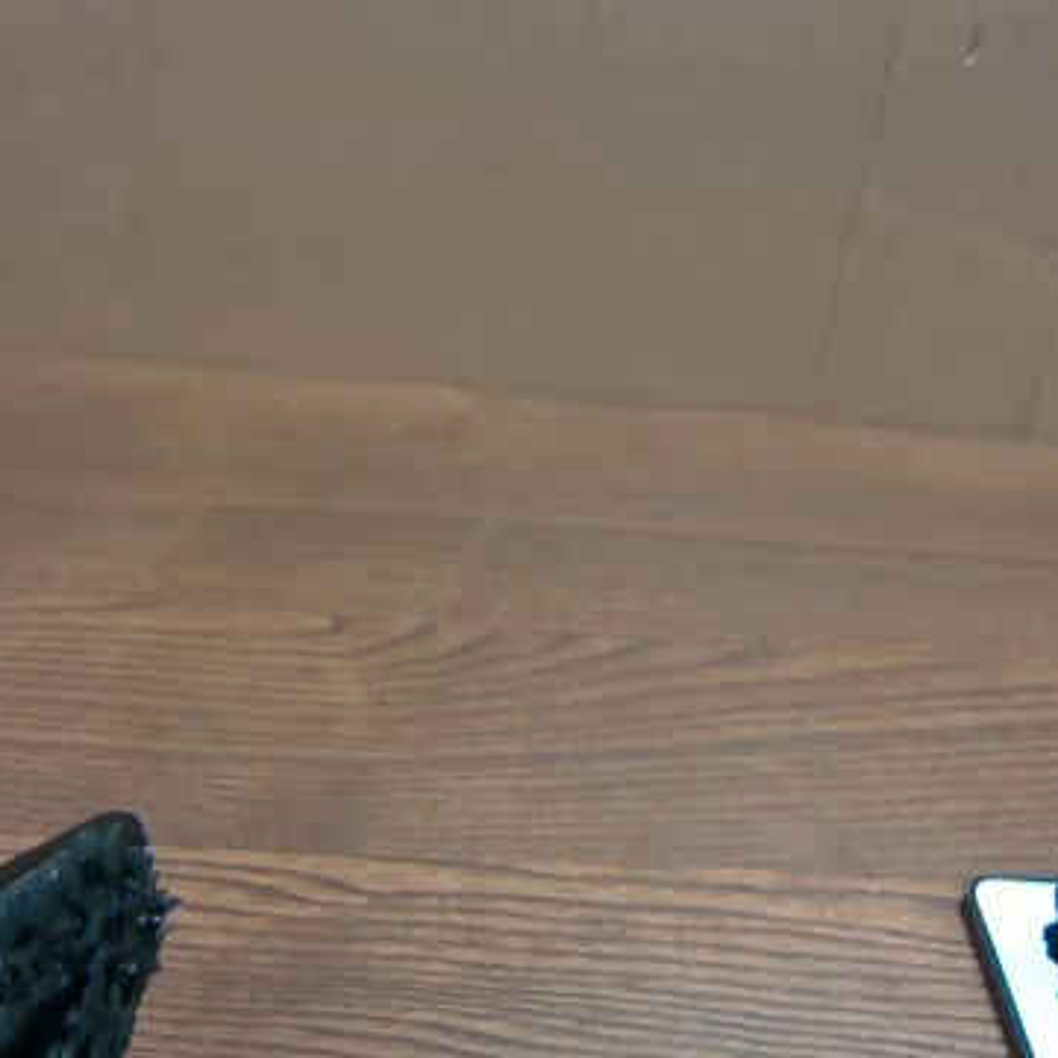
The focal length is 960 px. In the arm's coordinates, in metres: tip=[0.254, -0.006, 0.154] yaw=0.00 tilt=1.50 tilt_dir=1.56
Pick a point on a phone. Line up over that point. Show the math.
Phone: pixel (1009, 900)
Spot straight below the gripper: below the image
Offset right in the image: about 0.140 m
Offset up in the image: about 0.135 m
Image right, in the arm's axes = (cos(yaw), sin(yaw)) = (cos(0.00), sin(0.00)) = (1.000, 0.000)
Image up, in the arm's axes = (-sin(yaw), cos(yaw)) = (0.000, 1.000)
Move = offset right * image right + offset up * image up = 0.140 * (1.000, 0.000) + 0.135 * (0.000, 1.000) = (0.140, 0.135) m
Goal = tip + move = (0.254, -0.006) + (0.140, 0.135) = (0.394, 0.129) m
Length of the move = sqrt(0.140^2 + 0.135^2) = 0.194 m
Already lined up (within 0.02 m)? 0.194 >= 0.02, so no
